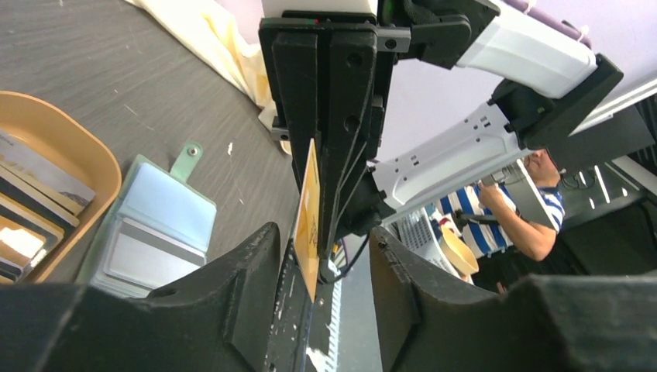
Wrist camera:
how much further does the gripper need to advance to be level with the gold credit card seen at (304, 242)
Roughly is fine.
8 millimetres.

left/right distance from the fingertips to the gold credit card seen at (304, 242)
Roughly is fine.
Left 10 millimetres.

